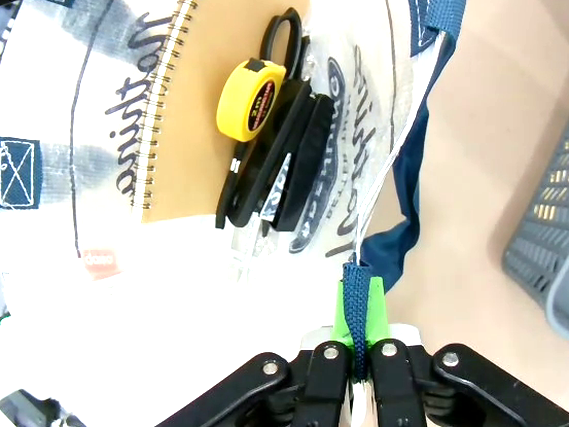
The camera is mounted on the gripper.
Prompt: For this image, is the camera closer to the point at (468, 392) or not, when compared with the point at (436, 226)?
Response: yes

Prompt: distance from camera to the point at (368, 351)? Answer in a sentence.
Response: The distance from the camera to the point at (368, 351) is 11.0 centimetres.

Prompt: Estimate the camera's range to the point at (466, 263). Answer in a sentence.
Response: The point at (466, 263) has a depth from the camera of 32.3 centimetres.

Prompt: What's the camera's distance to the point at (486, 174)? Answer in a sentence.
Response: Measured from the camera, the point at (486, 174) is 31.8 centimetres away.

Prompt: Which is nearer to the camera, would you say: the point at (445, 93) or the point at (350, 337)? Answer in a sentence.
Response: Of the point at (350, 337) and the point at (445, 93), the one nearer the lens is the point at (350, 337).

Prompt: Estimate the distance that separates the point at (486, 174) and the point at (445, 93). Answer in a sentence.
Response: As the crow flies, the point at (486, 174) to the point at (445, 93) is 8.6 centimetres.

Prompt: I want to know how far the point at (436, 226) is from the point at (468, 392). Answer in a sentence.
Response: The actual distance between the point at (436, 226) and the point at (468, 392) is close to 26.2 centimetres.

